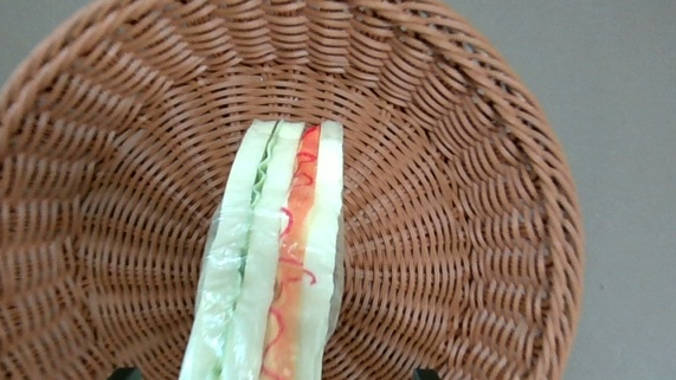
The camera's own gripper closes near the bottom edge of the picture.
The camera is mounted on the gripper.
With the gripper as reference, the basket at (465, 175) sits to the right.
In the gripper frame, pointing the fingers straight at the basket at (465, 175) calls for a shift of 9 centimetres right and 7 centimetres up.
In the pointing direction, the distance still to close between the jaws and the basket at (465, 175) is 9 centimetres.
